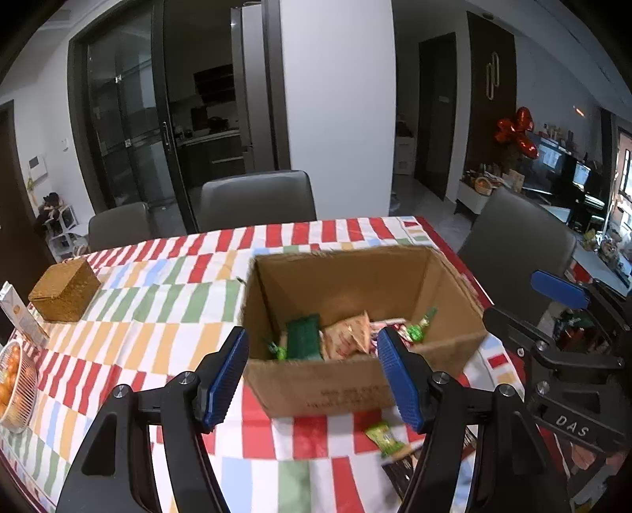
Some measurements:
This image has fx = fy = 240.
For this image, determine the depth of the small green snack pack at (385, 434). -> 0.231 meters
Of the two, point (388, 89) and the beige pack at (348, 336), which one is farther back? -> Point (388, 89)
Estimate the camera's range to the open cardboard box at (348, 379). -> 0.191 meters
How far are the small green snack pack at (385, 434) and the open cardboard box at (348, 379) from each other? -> 0.124 meters
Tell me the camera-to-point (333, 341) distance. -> 0.324 meters
